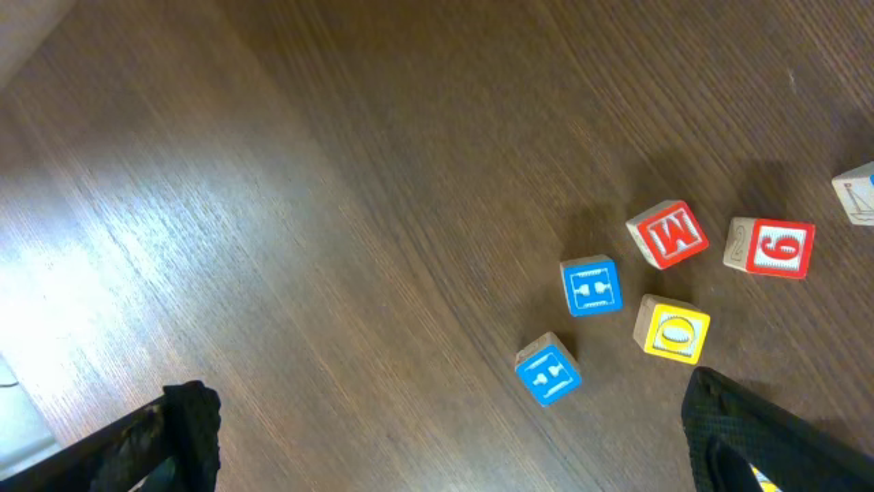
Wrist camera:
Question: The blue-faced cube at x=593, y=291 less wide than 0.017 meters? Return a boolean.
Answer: false

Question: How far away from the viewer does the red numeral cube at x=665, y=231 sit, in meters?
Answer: 0.251 meters

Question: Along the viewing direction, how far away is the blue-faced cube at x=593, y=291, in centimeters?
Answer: 26.3 centimeters

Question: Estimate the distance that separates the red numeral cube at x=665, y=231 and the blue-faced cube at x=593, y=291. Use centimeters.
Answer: 5.3 centimeters

